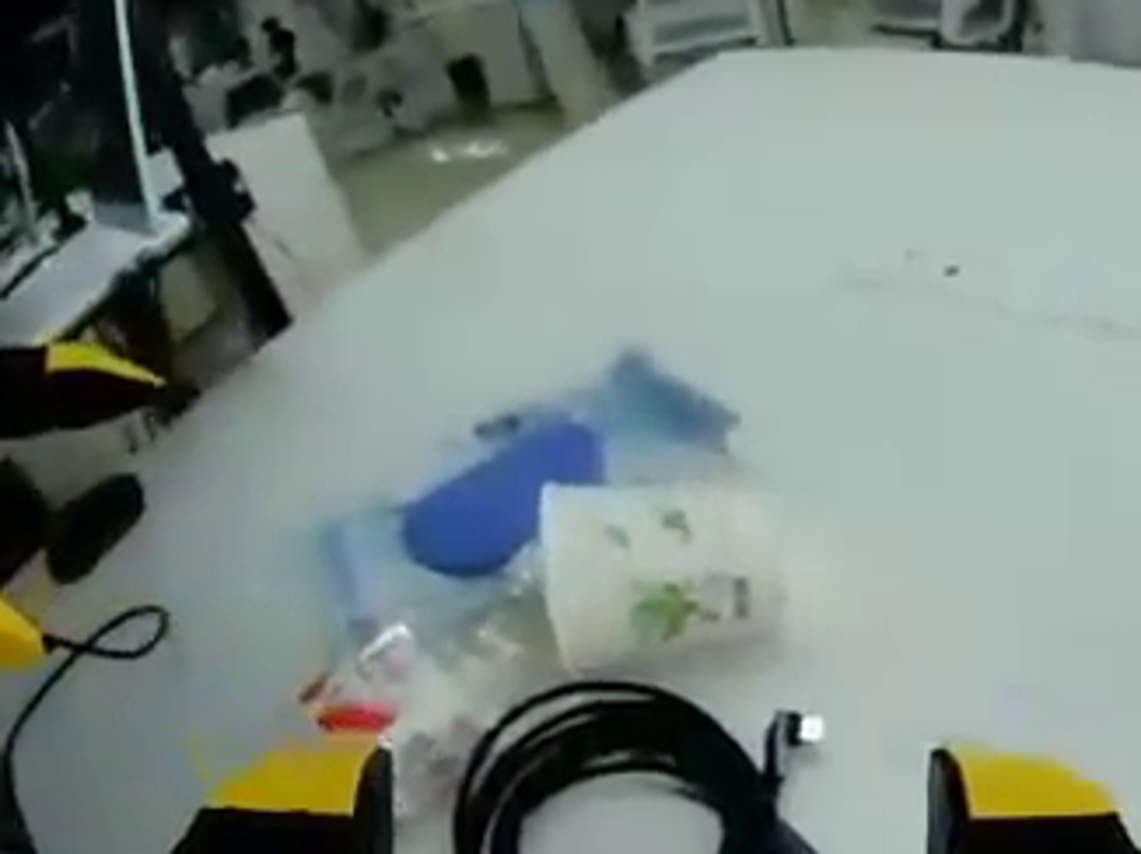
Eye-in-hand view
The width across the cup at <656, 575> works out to 82 mm.
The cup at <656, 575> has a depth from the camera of 242 mm.
